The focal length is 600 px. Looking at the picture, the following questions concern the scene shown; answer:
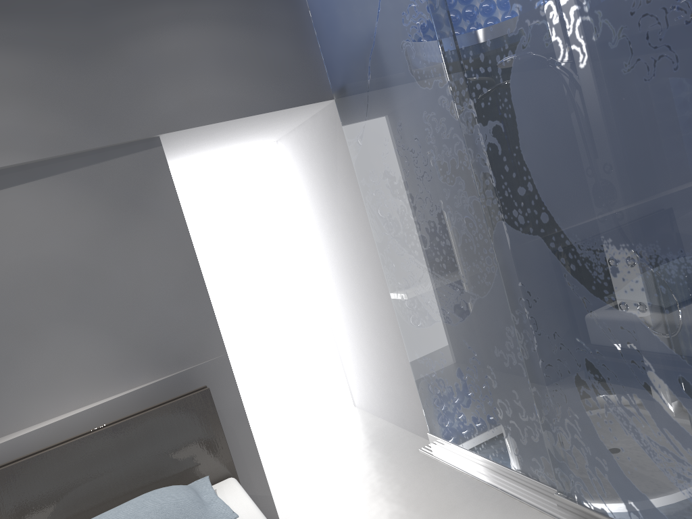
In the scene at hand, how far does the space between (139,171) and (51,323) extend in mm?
790

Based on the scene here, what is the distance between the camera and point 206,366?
2899mm

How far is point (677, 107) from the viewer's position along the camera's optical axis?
1513 mm

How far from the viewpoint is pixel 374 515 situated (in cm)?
283

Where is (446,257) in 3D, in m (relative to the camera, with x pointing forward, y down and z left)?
(2.70, -0.01, -0.45)

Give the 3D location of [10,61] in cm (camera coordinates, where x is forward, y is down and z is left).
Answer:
(257, -85, 144)

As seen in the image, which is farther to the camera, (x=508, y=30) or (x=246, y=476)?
(x=246, y=476)

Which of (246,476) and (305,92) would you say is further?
(305,92)

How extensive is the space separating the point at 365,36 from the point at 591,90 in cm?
132

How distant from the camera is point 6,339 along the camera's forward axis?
2573mm

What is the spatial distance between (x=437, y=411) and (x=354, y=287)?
95 cm

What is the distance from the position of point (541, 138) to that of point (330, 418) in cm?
291

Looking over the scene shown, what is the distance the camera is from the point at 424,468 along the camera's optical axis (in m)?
3.15

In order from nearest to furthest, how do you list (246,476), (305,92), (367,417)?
(246,476) → (305,92) → (367,417)

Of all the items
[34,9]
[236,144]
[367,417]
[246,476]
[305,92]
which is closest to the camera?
[34,9]

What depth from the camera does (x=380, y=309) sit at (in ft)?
11.6

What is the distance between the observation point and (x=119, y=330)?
2759mm

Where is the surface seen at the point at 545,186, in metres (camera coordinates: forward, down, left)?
(2.00, -0.24, -0.66)

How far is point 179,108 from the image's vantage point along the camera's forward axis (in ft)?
9.42

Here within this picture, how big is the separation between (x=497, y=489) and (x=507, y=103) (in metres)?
1.74

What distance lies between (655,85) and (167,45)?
86.0 inches

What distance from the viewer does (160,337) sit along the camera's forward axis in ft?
9.28

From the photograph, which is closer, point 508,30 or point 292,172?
point 508,30
